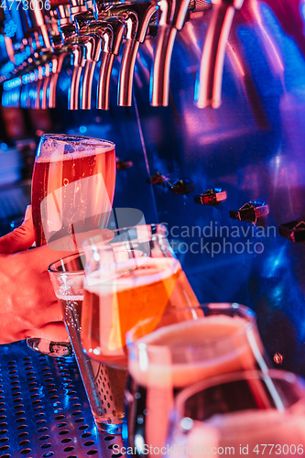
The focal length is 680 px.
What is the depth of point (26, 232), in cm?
70.3
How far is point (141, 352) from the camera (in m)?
0.36
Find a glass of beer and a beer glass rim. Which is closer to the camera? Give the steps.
Glass of beer: pixel (70, 196), depth ≈ 62.6 cm
Beer glass rim: pixel (198, 346), depth ≈ 35.0 cm
Comparison: 35.0 < 62.6
Answer: beer glass rim
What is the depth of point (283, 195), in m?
0.59
